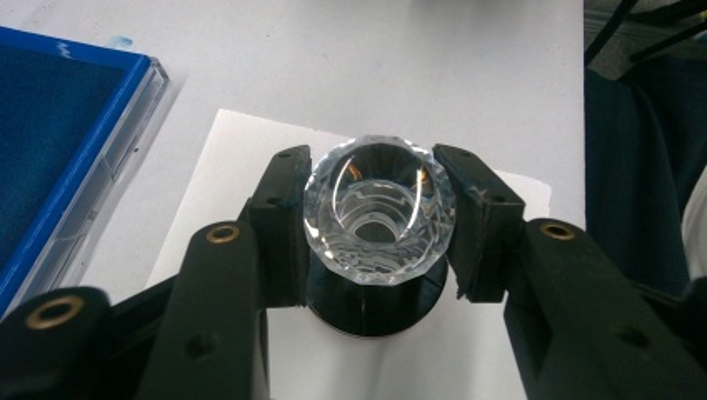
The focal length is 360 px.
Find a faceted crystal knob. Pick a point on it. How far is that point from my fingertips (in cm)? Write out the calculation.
Where the fingertips would meet: pixel (369, 184), depth ≈ 10.8 cm
Faceted crystal knob: pixel (379, 195), depth ≈ 9.7 cm
Forward = object depth − fingertip depth = 9.7 − 10.8 = -1.1 cm
Right of the fingertips ≈ 0.2 cm
Down from the fingertips ≈ 0.3 cm
Distance = √(forward² + right² + down²) = √((-1.1)² + 0.2² + 0.3²) = 1.2 cm
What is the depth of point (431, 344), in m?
0.128
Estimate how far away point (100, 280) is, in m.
0.136
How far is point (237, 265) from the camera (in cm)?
6.8
